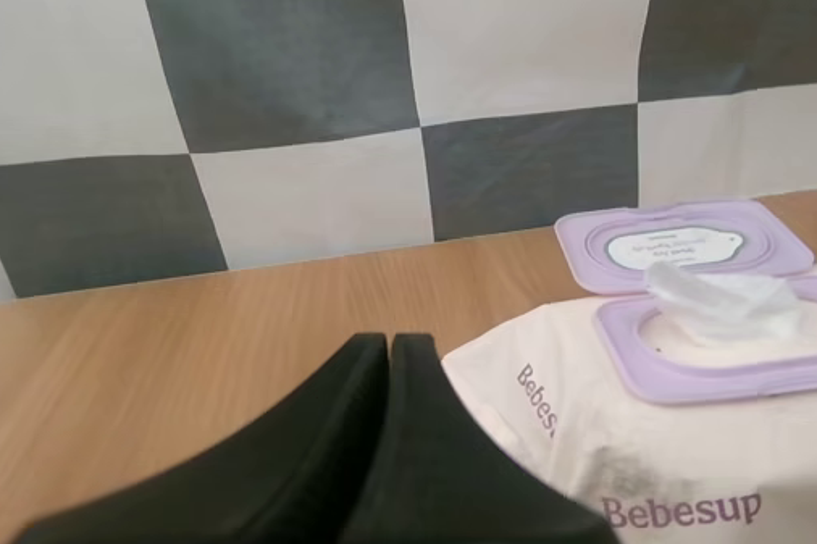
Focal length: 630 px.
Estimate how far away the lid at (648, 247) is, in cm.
31.2
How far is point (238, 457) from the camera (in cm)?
7.1
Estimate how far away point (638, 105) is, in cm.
44.5
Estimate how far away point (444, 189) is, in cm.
45.3
